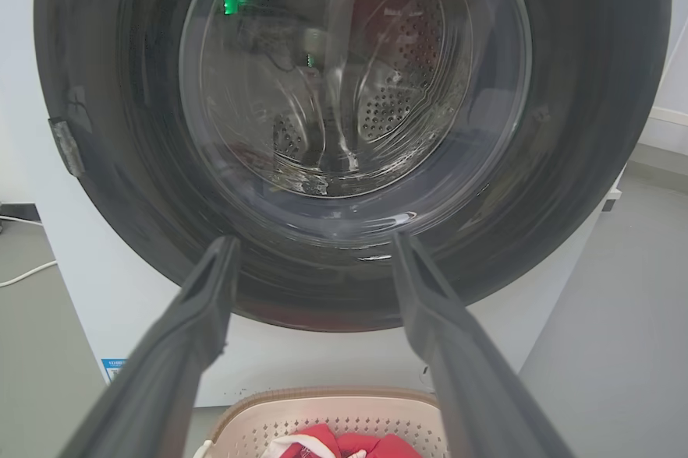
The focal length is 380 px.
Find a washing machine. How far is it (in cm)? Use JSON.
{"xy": [302, 100], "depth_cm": 38.3}
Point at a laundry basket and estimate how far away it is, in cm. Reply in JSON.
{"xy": [378, 412], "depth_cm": 47.1}
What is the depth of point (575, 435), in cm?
56.8
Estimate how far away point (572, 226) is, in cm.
36.4
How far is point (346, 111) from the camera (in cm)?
39.6
